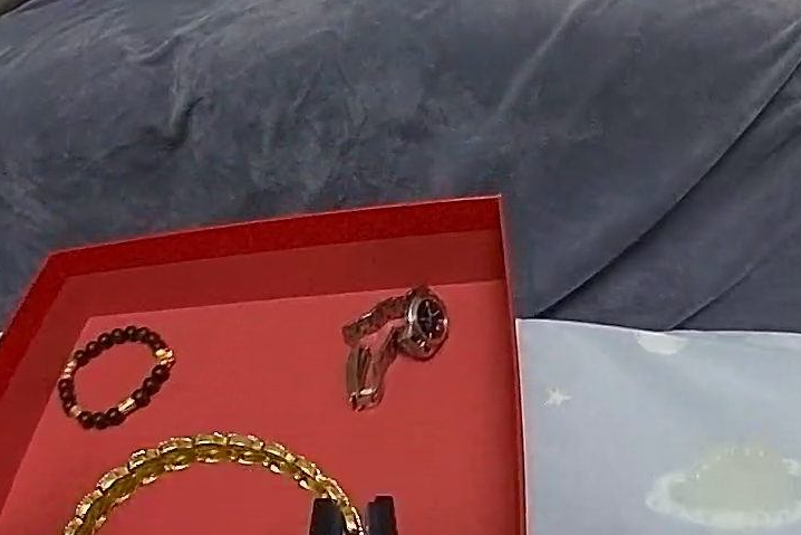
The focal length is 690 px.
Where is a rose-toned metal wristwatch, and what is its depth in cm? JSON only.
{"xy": [396, 334], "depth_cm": 30.9}
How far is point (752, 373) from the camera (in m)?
0.26
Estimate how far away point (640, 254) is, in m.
0.67
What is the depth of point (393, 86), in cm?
65.9
